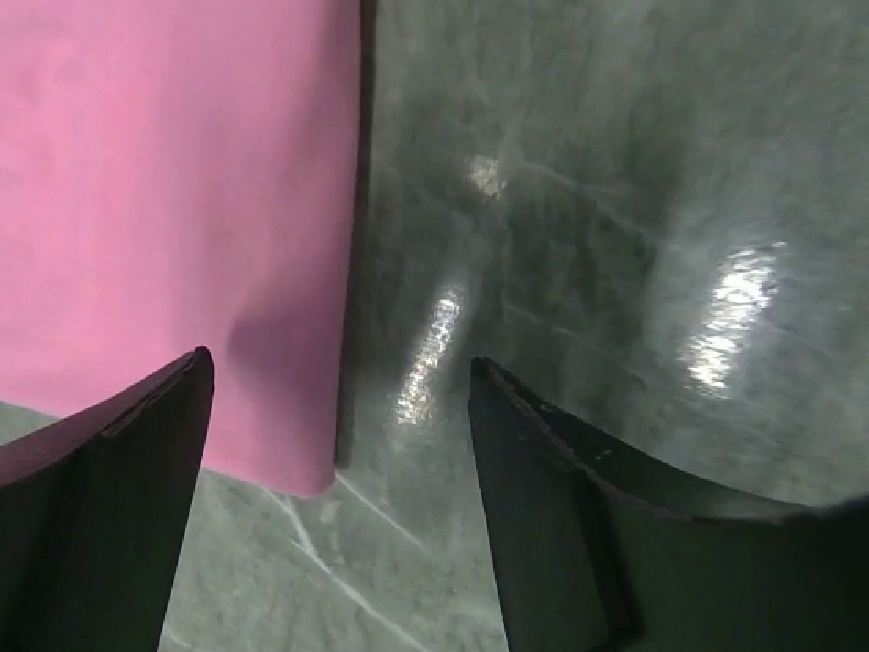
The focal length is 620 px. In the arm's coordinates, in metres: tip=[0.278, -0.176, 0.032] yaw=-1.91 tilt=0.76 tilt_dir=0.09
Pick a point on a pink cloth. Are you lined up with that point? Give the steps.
Pink cloth: at (109, 99)
Spot straight below the gripper: (366, 350)
Error right in the image ≈ -0.075 m
Error up in the image ≈ 0.067 m
Image right, in the arm's axes = (cos(yaw), sin(yaw)) = (cos(-1.91), sin(-1.91)) = (-0.333, -0.943)
Image up, in the arm's axes = (-sin(yaw), cos(yaw)) = (0.943, -0.333)
Move = error right × image right + error up × image up = -0.075 × (-0.333, -0.943) + 0.067 × (0.943, -0.333) = (0.088, 0.048) m
Target = tip + move = (0.278, -0.176) + (0.088, 0.048) = (0.366, -0.128) m
Distance to move = √(0.088² + 0.048²) = 0.100 m
Lined up (within 0.02 m)? 0.100 ≥ 0.02, so no
